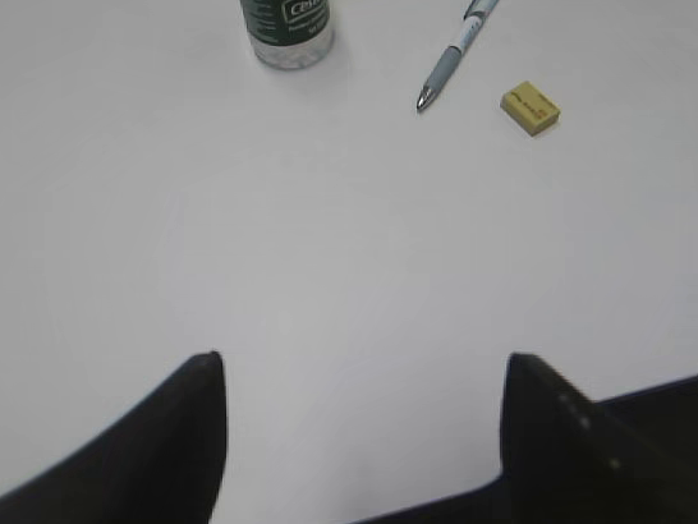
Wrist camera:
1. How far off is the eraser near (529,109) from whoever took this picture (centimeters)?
39.7 cm
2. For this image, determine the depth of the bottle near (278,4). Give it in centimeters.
37.8 cm
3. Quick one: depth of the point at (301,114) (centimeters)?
41.6 cm
